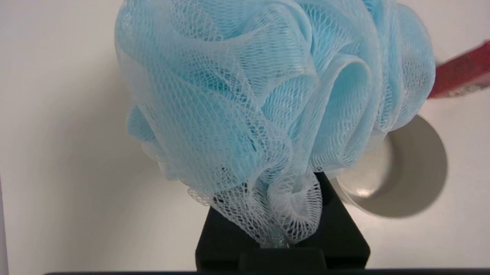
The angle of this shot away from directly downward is 9°.
